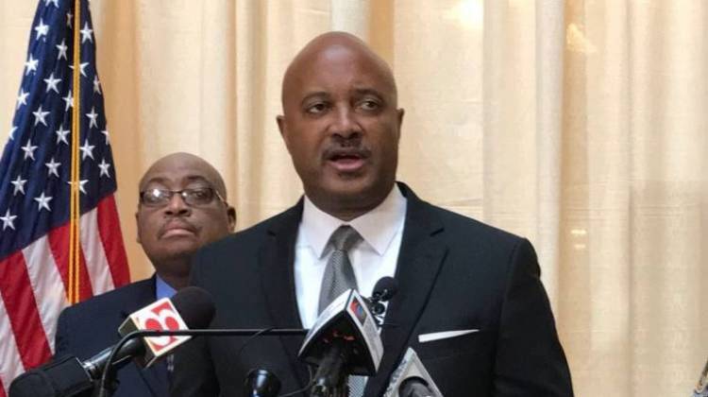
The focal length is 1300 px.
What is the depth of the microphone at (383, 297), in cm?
267.4
